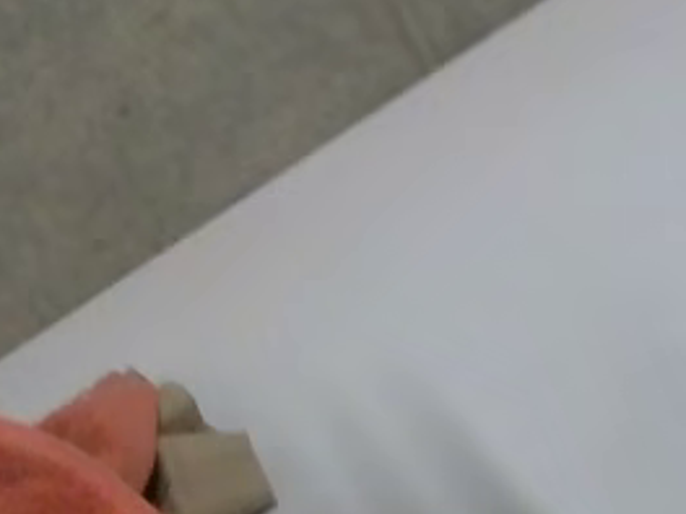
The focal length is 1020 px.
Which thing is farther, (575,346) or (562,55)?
(562,55)

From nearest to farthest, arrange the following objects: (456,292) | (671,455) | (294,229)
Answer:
(671,455), (456,292), (294,229)

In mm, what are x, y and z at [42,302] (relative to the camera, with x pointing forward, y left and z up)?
(727, 210, -30)

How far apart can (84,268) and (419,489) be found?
40.0 centimetres

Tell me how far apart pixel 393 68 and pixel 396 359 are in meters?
0.330

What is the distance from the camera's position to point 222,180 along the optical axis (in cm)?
73.5

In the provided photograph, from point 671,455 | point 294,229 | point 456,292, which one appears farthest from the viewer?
point 294,229

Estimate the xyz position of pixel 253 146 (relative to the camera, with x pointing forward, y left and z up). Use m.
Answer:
(0.734, 0.065, 0.080)

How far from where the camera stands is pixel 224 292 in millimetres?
620

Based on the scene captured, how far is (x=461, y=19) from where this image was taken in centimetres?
74.9

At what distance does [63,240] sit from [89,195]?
3.6 centimetres

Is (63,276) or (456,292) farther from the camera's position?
(63,276)

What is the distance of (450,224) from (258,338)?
0.119 m

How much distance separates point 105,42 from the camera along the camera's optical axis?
0.678 m

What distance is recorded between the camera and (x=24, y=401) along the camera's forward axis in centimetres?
63.9

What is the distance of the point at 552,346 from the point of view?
0.424m

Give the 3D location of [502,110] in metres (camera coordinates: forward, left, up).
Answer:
(0.625, -0.099, 0.091)

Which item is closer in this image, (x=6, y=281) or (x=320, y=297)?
(x=320, y=297)

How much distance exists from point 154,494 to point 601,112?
0.308 meters

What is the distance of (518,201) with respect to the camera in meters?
0.527

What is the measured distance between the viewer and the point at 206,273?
65.5 centimetres

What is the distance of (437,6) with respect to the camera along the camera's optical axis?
741 millimetres

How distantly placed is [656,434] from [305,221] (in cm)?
32.5
